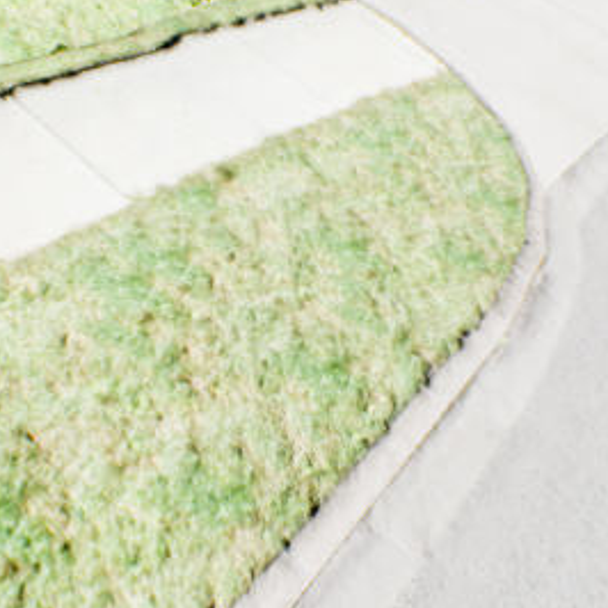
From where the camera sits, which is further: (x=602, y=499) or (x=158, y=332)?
(x=602, y=499)

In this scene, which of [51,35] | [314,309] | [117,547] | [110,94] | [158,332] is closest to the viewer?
[117,547]

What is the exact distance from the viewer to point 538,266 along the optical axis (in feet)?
18.1

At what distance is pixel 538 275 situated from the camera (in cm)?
545

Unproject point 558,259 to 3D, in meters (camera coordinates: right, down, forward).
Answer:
(1.99, -0.36, 5.69)

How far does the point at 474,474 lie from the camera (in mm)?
3999

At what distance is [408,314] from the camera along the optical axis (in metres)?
4.48

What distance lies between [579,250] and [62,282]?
4.11 m

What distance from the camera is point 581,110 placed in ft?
25.8

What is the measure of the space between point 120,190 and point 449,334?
2.16 m

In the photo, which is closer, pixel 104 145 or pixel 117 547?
pixel 117 547

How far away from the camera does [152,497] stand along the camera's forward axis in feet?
10.2

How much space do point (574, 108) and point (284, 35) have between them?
346cm

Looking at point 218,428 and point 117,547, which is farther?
point 218,428

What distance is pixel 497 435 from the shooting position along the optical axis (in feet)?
13.9

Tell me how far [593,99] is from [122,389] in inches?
272

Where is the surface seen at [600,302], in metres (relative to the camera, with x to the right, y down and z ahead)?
(2.23, -0.02, 5.51)

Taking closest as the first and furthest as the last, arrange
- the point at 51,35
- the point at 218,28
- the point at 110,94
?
the point at 110,94 < the point at 51,35 < the point at 218,28

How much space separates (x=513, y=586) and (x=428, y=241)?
7.62ft

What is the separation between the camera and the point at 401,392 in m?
4.03

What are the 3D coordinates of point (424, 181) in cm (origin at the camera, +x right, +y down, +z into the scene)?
(92, -95, 558)

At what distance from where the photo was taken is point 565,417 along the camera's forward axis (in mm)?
4566

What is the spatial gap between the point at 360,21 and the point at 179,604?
235 inches
